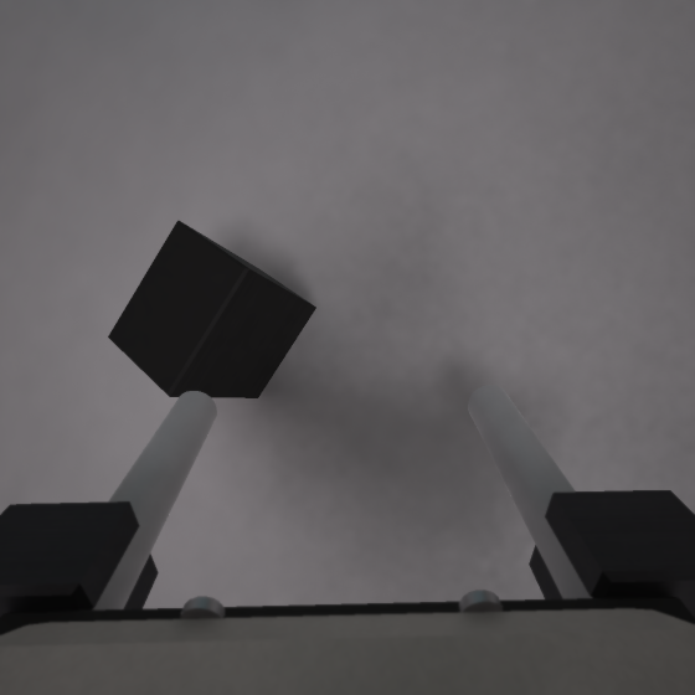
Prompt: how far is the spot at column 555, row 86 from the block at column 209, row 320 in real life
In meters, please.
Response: 0.164 m.

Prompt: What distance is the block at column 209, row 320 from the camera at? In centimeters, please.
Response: 12.2 cm.

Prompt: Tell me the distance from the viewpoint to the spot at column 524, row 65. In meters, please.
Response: 0.155 m.

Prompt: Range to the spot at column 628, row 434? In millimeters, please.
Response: 126 mm.

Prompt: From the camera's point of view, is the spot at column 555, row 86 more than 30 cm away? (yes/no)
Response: No.

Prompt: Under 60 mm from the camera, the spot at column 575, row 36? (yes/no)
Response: No.

